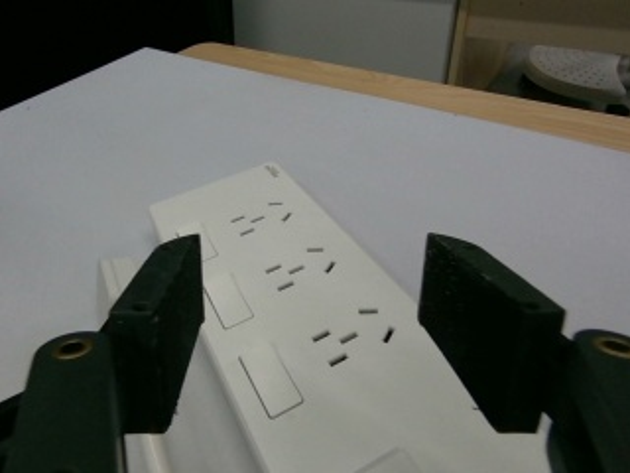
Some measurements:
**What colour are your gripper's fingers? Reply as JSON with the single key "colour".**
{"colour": "black"}

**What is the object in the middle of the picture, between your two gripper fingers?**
A power strip

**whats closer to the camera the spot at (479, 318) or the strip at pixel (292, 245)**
The spot at (479, 318).

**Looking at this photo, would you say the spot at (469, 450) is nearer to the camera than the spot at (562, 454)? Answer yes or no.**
No.

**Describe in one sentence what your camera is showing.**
Two dark gripper fingers frame a white panel with sockets and switches lying on a pale tabletop with a wooden edge.

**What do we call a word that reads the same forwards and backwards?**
A word that reads the same in both directions is called a palindrome.

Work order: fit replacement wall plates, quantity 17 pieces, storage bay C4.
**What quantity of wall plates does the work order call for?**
17 pieces

